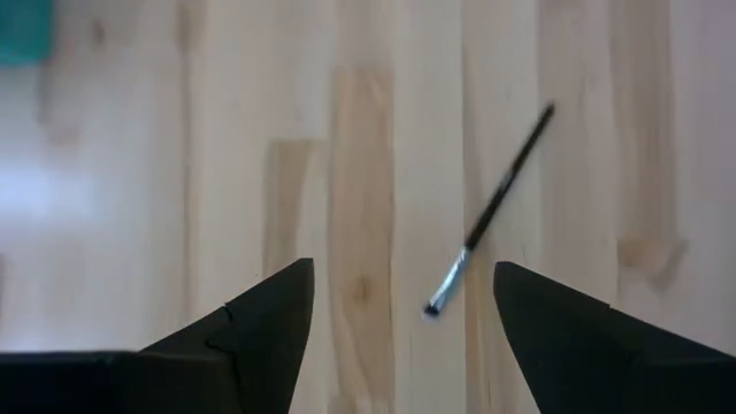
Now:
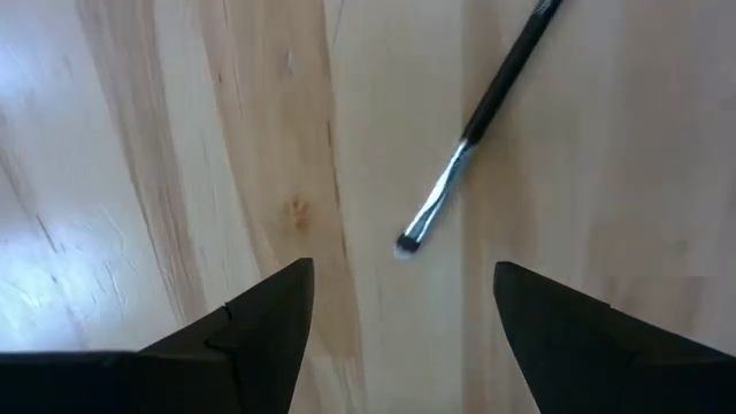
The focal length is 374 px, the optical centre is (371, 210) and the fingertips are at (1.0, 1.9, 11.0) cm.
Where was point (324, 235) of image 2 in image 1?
[378, 305]
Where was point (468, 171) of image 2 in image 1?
[468, 267]
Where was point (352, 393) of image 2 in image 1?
out of view
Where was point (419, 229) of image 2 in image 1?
[439, 300]
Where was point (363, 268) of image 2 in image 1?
[401, 328]
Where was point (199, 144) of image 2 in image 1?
[311, 240]
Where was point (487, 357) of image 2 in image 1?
[483, 403]
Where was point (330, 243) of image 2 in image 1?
[381, 310]
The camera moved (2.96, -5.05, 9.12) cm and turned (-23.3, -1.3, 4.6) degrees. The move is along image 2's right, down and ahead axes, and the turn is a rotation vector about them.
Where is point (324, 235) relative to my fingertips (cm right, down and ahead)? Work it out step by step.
In image 1: (378, 305)
Lens distortion: small
Without the rotation = (378, 305) rotated by (23.3, 1.3, -4.6) degrees = (388, 149)
Shift in y = 149 - 235 = -86 px
Pixels from centre = 149 - 210 = -61 px
Depth = (focal length * move down - pixels from centre * move ahead) / shift = (374 * (-5.05) - (-61) * 9.12) / (-86) = (-1888.7 - (-556.32)) / (-86) = -1332.38 / (-86) = 15.5 cm
Right of the camera = (x - centre x) * depth / focal length = (324 - 371) * 15.5 / 374 = -1.9 cm
Down from the camera = (y - centre y) * depth / focal length = (235 - 210) * 15.5 / 374 = 1.0 cm
From the fingertips = (right, down, depth) - fingertips = (-1.9, 1.0, 15.5) - (1.0, 1.9, 11.0) = (-2.9, -0.9, 4.5) cm
Is that point where the fingertips would close? no
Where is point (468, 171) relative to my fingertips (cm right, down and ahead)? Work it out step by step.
In image 1: (468, 267)
Lens distortion: small
Without the rotation = (468, 267) rotated by (23.3, 1.3, -4.6) degrees = (478, 104)
Shift in y = 104 - 171 = -67 px
Pixels from centre = 104 - 210 = -106 px
Depth = (focal length * move down - pixels from centre * move ahead) / shift = (374 * (-5.05) - (-106) * 9.12) / (-67) = (-1888.7 - (-966.72)) / (-67) = -921.98 / (-67) = 13.8 cm
Right of the camera = (x - centre x) * depth / focal length = (468 - 371) * 13.8 / 374 = 3.6 cm
Down from the camera = (y - centre y) * depth / focal length = (171 - 210) * 13.8 / 374 = -1.4 cm
From the fingertips = (right, down, depth) - fingertips = (3.6, -1.4, 13.8) - (1.0, 1.9, 11.0) = (2.6, -3.3, 2.8) cm
Is that point where the fingertips would close? no
